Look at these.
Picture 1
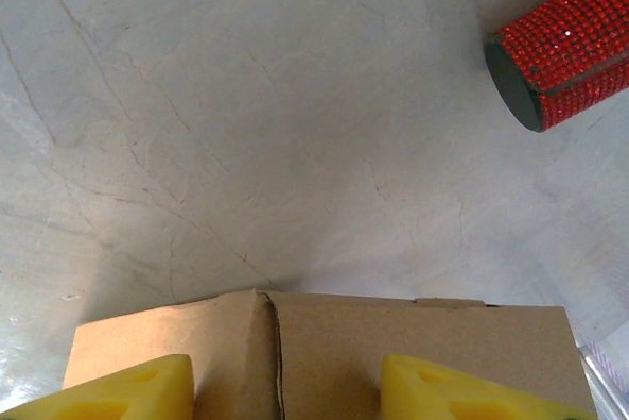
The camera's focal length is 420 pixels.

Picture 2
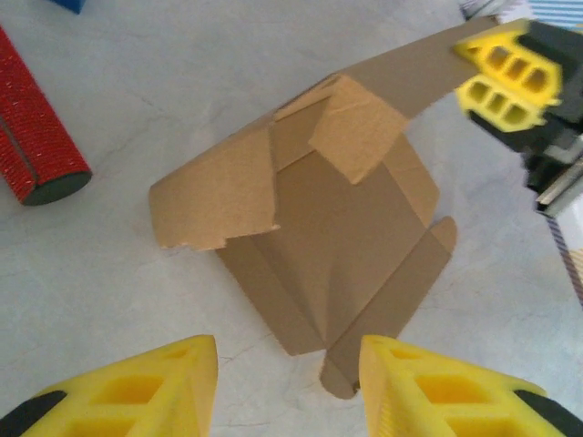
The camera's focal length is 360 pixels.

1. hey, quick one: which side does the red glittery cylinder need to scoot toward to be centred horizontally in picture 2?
Right
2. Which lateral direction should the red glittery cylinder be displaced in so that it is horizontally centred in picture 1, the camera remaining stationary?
Left
